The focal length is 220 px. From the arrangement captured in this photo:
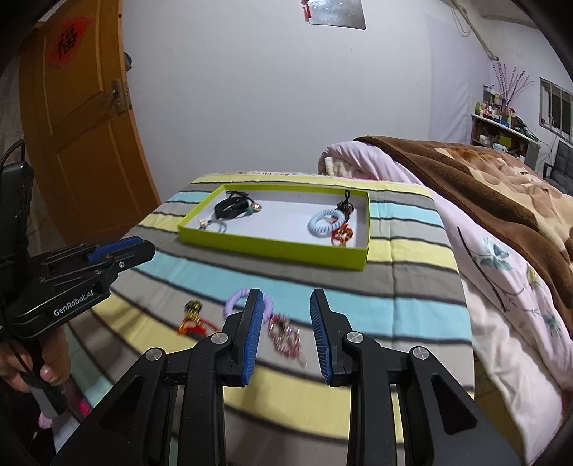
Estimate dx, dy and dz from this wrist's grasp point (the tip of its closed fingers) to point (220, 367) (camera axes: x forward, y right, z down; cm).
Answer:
(-6.3, -2.4, 0.8)

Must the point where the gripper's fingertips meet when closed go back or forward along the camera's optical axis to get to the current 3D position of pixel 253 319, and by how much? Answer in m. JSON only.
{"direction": "back", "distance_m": 0.035}

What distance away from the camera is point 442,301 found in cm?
19.3

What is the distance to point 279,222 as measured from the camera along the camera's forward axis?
1.139 feet

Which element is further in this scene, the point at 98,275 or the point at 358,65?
the point at 358,65

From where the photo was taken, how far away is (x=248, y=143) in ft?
4.092

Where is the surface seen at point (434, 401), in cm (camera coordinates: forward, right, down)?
(4.2, 4.5, 4.9)

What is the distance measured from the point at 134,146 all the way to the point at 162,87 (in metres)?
0.457

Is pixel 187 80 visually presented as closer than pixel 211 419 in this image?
No

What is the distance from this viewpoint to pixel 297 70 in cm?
101.1

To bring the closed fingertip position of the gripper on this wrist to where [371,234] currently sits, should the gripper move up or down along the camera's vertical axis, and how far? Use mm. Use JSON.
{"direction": "up", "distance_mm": 45}

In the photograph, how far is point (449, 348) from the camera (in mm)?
151

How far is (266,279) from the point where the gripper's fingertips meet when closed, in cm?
13.1

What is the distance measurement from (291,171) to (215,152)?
507 mm

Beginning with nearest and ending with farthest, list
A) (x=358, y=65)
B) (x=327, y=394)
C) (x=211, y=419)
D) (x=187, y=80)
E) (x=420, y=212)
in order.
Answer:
(x=211, y=419)
(x=327, y=394)
(x=420, y=212)
(x=187, y=80)
(x=358, y=65)

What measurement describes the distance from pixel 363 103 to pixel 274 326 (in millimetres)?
1489

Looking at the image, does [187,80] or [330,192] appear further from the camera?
[187,80]

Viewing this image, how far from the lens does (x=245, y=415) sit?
138 mm

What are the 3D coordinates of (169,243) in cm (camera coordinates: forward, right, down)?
(33.4, -19.3, 0.5)

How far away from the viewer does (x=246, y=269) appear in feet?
0.901

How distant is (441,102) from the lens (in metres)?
1.208

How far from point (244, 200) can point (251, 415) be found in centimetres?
32.6

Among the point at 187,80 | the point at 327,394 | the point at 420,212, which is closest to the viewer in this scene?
the point at 327,394

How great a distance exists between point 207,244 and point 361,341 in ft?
0.919

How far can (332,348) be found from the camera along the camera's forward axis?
74mm

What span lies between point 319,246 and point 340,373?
0.616 ft

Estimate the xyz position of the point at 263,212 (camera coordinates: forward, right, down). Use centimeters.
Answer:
(37.7, -3.8, -5.0)
